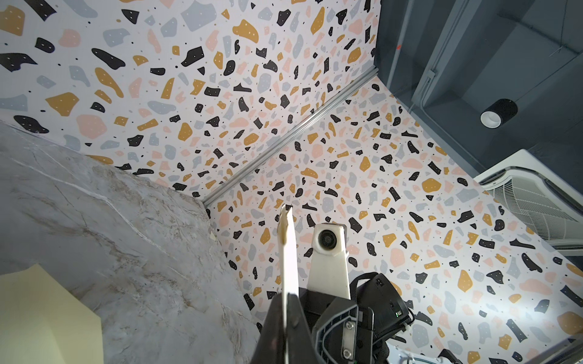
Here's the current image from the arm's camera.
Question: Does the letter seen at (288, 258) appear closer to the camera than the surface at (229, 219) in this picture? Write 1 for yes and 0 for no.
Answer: 1

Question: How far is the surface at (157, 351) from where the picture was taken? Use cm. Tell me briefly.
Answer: 36.8 cm.

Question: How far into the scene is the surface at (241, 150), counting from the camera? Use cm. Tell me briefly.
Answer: That's 82.8 cm.

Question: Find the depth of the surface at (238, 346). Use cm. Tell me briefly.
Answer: It's about 56.2 cm away.

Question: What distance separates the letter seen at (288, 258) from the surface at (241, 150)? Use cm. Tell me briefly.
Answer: About 77.8 cm, straight-line.

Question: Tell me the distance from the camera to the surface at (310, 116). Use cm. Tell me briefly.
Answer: Around 90.6 cm.

